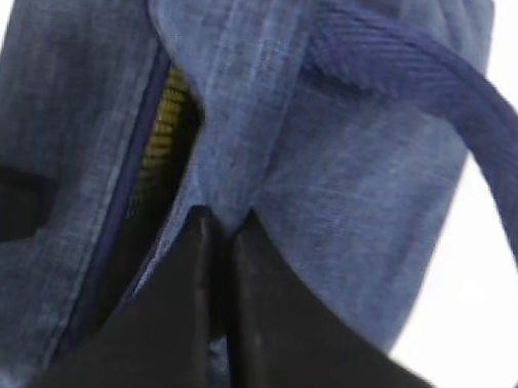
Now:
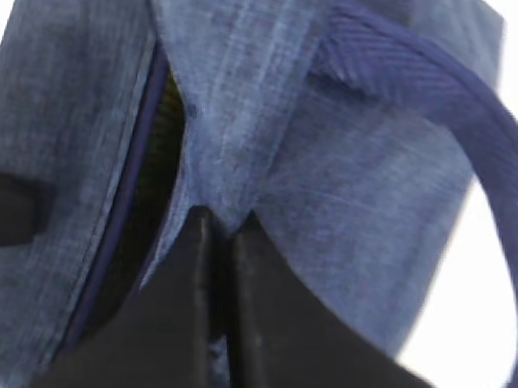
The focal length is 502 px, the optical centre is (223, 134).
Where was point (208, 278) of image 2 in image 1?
on the gripper
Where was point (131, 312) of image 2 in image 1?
on the gripper
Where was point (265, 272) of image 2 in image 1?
on the gripper
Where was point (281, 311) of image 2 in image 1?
on the gripper
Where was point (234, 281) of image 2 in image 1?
on the gripper
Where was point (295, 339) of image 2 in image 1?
on the gripper
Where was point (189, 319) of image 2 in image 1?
on the gripper
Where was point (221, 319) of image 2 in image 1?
on the gripper
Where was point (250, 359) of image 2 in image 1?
on the gripper
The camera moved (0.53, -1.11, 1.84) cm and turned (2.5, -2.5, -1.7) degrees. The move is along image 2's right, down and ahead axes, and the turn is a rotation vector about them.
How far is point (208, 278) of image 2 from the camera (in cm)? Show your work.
Same point in image 1: it moves with the camera, so can't triangulate
Depth ≈ 9.1 cm
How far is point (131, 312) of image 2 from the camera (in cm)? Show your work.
Same point in image 1: it moves with the camera, so can't triangulate
Depth ≈ 7.6 cm
